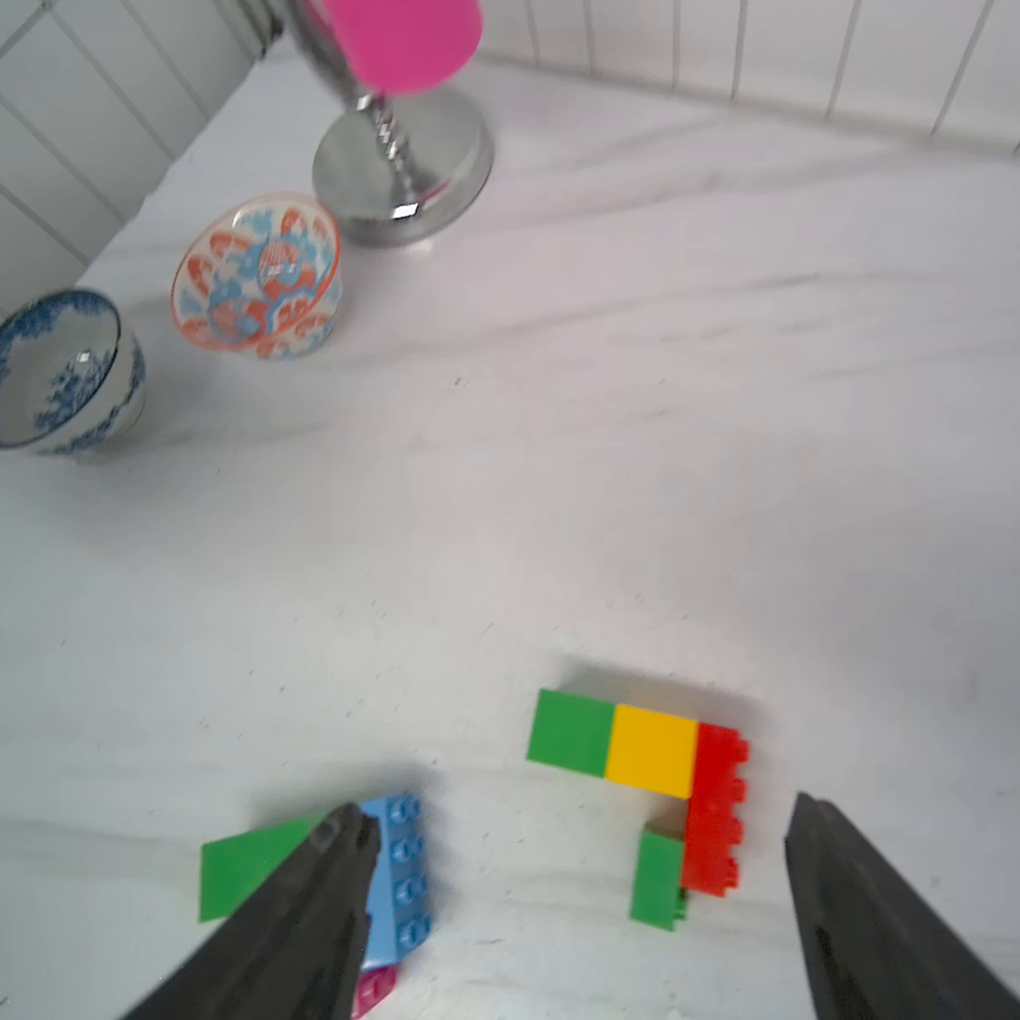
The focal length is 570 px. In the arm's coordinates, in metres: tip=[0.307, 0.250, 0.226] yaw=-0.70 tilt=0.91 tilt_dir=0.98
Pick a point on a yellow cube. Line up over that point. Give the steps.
Yellow cube: at (651, 741)
Where the gripper would land: (640, 810)
Gap right in the picture ~ 0.008 m
Gap up in the picture ~ 0.028 m
Picture right, in the arm's axes = (cos(yaw), sin(yaw)) = (cos(-0.70), sin(-0.70)) = (0.765, -0.644)
Picture up, in the arm's axes = (-sin(yaw), cos(yaw)) = (0.644, 0.765)
Move = gap right * picture right + gap up * picture up = 0.008 * (0.765, -0.644) + 0.028 * (0.644, 0.765) = (0.024, 0.016) m
Goal = tip + move = (0.307, 0.250) + (0.024, 0.016) = (0.331, 0.266) m
Length of the move = sqrt(0.024**2 + 0.016**2) = 0.029 m
Already lined up (within 0.02 m)? 0.029 >= 0.02, so no
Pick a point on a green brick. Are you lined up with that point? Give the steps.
Green brick: at (572, 728)
Where the gripper would land: (640, 810)
Gap right in the picture ~ -0.029 m
Gap up in the picture ~ 0.033 m
Picture right, in the arm's axes = (cos(yaw), sin(yaw)) = (cos(-0.70), sin(-0.70)) = (0.765, -0.644)
Picture up, in the arm's axes = (-sin(yaw), cos(yaw)) = (0.644, 0.765)
Move = gap right * picture right + gap up * picture up = -0.029 * (0.765, -0.644) + 0.033 * (0.644, 0.765) = (-0.001, 0.044) m
Goal = tip + move = (0.307, 0.250) + (-0.001, 0.044) = (0.306, 0.294) m
Length of the move = sqrt((-0.001)**2 + 0.044**2) = 0.044 m
Lined up (within 0.02 m)? 0.044 >= 0.02, so no
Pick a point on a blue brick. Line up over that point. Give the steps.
Blue brick: at (396, 904)
Where the gripper would land: (640, 810)
Gap right in the picture ~ -0.110 m
Gap up in the picture ~ -0.037 m
Picture right, in the arm's axes = (cos(yaw), sin(yaw)) = (cos(-0.70), sin(-0.70)) = (0.765, -0.644)
Picture up, in the arm's axes = (-sin(yaw), cos(yaw)) = (0.644, 0.765)
Move = gap right * picture right + gap up * picture up = -0.110 * (0.765, -0.644) + (-0.037) * (0.644, 0.765) = (-0.108, 0.043) m
Goal = tip + move = (0.307, 0.250) + (-0.108, 0.043) = (0.199, 0.293) m
Length of the move = sqrt((-0.108)**2 + 0.043**2) = 0.116 m
Already lined up (within 0.02 m)? 0.116 >= 0.02, so no
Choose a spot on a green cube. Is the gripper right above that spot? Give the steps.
Green cube: at (243, 858)
Where the gripper would land: (640, 810)
Gap right in the picture ~ -0.187 m
Gap up in the picture ~ -0.022 m
Picture right, in the arm's axes = (cos(yaw), sin(yaw)) = (cos(-0.70), sin(-0.70)) = (0.765, -0.644)
Picture up, in the arm's axes = (-sin(yaw), cos(yaw)) = (0.644, 0.765)
Move = gap right * picture right + gap up * picture up = -0.187 * (0.765, -0.644) + (-0.022) * (0.644, 0.765) = (-0.157, 0.104) m
Goal = tip + move = (0.307, 0.250) + (-0.157, 0.104) = (0.150, 0.354) m
Length of the move = sqrt((-0.157)**2 + 0.104**2) = 0.188 m
Lined up (within 0.02 m)? 0.188 >= 0.02, so no
